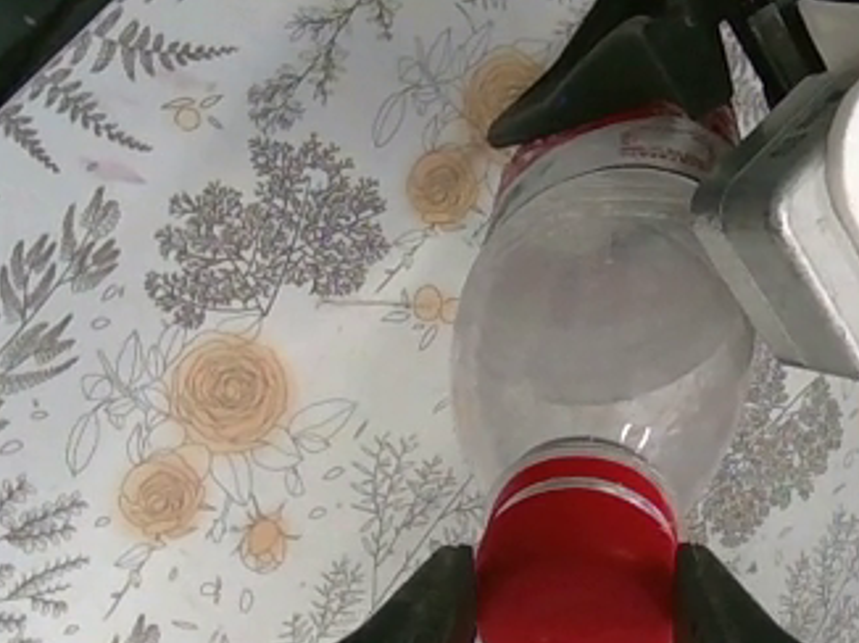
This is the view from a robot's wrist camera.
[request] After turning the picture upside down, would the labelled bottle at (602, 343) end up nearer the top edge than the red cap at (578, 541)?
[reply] no
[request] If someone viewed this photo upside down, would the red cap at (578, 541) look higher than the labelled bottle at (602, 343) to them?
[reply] yes
